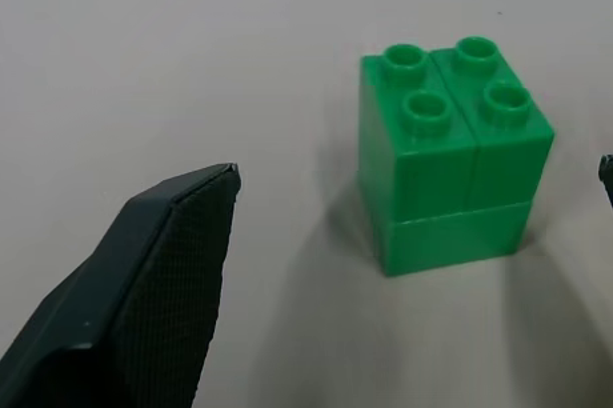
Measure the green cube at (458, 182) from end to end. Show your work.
Real size ≈ 4.5 cm
Edges: (446, 49), (466, 261)
Size in pixels = √((466 - 446)² + (261 - 49)²) = 213 px
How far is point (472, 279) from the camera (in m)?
0.11
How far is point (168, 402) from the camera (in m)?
0.07
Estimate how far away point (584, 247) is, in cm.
11.2
